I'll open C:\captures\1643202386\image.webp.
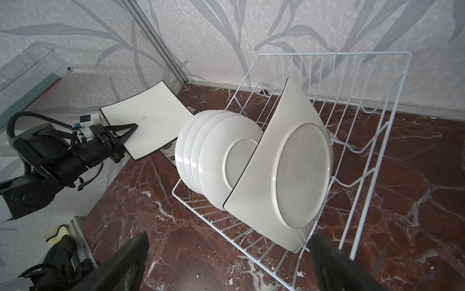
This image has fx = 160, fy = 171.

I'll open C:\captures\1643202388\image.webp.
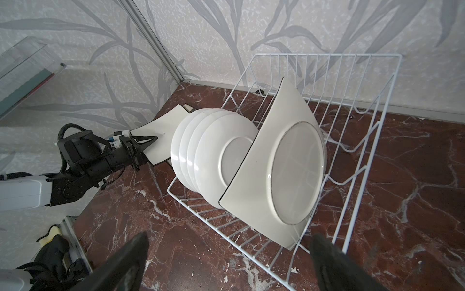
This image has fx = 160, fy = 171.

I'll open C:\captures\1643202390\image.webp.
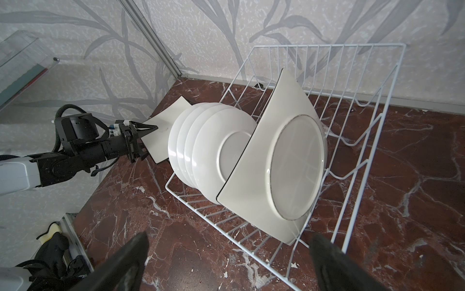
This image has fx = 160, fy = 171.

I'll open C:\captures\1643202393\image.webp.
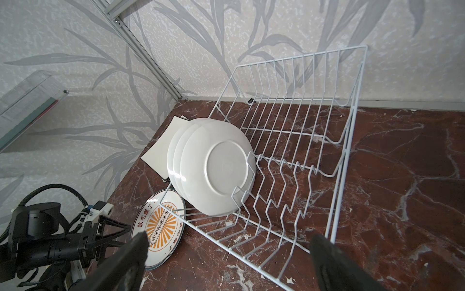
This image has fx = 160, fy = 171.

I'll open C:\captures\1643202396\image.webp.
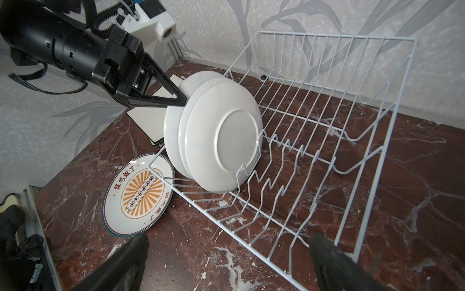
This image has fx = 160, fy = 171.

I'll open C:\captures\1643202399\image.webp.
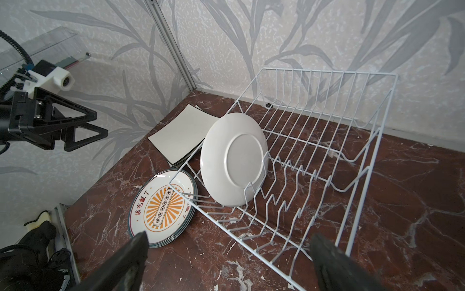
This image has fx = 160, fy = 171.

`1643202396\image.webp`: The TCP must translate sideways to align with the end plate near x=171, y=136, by 9.0 cm left.
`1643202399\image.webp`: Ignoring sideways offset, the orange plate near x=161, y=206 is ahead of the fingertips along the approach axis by 28.1 cm.
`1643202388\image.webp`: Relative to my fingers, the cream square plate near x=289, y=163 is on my right.
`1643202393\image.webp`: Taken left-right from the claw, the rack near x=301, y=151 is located 19.1 cm right.
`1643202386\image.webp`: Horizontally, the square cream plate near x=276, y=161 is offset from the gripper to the right.
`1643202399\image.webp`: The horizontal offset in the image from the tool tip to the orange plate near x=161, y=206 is 18.0 cm left.
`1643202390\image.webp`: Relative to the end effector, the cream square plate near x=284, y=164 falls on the right.
